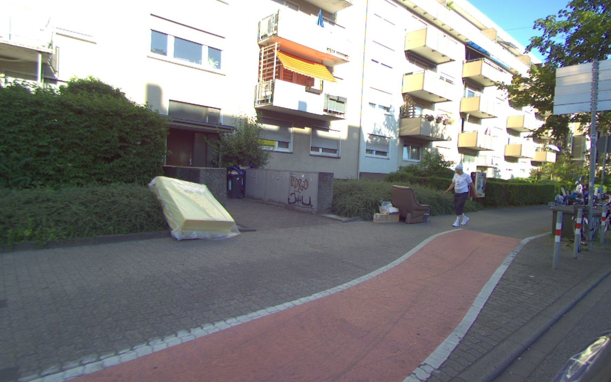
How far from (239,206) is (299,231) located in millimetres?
3636

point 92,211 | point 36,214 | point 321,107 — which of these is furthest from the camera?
point 321,107

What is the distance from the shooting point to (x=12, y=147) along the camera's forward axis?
262 inches

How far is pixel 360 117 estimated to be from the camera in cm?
2071

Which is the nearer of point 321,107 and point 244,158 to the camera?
point 244,158

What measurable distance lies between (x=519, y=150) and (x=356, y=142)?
2302 centimetres

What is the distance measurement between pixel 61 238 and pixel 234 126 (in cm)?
966

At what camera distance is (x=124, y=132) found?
7731 millimetres

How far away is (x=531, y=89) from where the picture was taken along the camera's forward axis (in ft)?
45.2

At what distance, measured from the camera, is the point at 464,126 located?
29.9m

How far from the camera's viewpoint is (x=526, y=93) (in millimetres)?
15987

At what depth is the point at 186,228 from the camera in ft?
19.7

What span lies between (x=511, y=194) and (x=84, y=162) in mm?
17174

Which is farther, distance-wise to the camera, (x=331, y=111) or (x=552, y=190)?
(x=552, y=190)

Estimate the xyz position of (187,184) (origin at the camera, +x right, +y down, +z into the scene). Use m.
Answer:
(-2.33, -0.12, 6.96)

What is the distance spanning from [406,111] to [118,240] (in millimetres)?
20771

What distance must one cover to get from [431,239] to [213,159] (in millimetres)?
7999

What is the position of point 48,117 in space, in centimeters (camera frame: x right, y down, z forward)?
(-509, -141, 687)

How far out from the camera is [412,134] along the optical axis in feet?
80.4

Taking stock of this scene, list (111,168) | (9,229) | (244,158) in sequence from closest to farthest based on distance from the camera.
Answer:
1. (9,229)
2. (111,168)
3. (244,158)

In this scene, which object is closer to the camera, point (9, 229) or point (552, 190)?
point (9, 229)

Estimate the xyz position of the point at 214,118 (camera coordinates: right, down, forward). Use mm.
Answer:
(-3679, -2826, 14225)

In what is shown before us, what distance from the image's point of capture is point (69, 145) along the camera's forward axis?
721 cm
